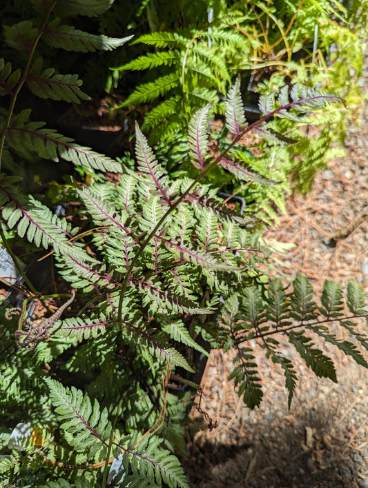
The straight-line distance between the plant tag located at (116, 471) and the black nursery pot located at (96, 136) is 49.1 cm.
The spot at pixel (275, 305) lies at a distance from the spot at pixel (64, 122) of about 46.7 cm.
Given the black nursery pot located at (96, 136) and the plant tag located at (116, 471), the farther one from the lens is the black nursery pot.
